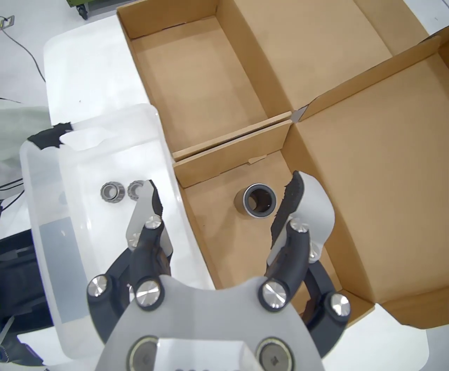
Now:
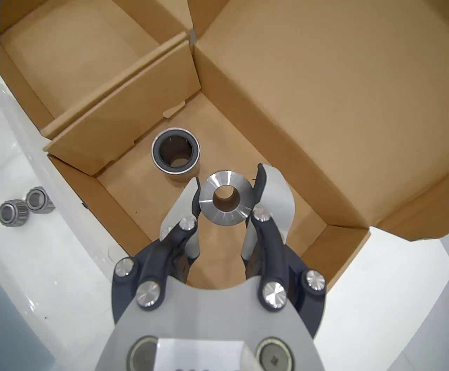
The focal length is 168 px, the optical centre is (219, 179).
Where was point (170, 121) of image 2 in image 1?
[250, 165]
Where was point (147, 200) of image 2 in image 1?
[215, 219]
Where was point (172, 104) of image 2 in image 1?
[257, 155]
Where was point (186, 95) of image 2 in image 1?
[270, 151]
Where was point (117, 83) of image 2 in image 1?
[234, 137]
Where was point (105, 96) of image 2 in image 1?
[222, 143]
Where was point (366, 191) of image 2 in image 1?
[383, 277]
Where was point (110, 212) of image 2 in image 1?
[193, 222]
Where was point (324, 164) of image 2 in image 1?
[360, 247]
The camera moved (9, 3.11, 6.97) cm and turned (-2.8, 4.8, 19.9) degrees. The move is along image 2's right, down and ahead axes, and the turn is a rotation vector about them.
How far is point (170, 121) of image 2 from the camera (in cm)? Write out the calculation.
Match in image 1: (250, 165)
Lens distortion: small
With the camera's turn undone = (250, 165) rotated by (2.8, -4.8, -19.9) degrees = (228, 150)
Parallax in x = 228 - 170 = 58 px
Pixels from centre = 228 - 219 = 9 px
Depth = (focal length · move right - pixels from centre · move ahead) / parallax = (168 · 9 - 9 · 6.97) / 58 = (1512 - 62.73) / 58 = 1449.27 / 58 = 25.0 cm
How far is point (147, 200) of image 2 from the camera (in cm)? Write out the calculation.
Match in image 1: (215, 219)
Lens distortion: small
With the camera's turn undone = (215, 219) rotated by (2.8, -4.8, -19.9) degrees = (214, 212)
Parallax in x = 214 - 147 = 67 px
Pixels from centre = 214 - 219 = -5 px
Depth = (focal length · move right - pixels from centre · move ahead) / parallax = (168 · 9 - (-5) · 6.97) / 67 = (1512 - (-34.85)) / 67 = 1546.85 / 67 = 23.1 cm
